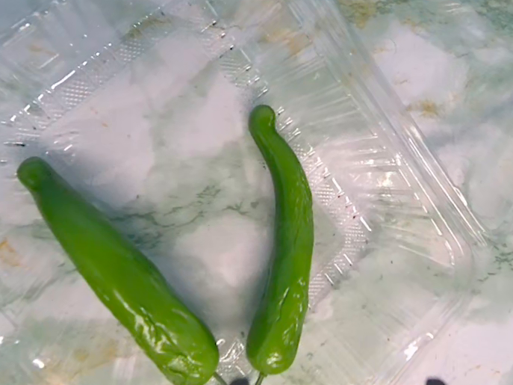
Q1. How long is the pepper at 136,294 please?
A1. 0.102 metres

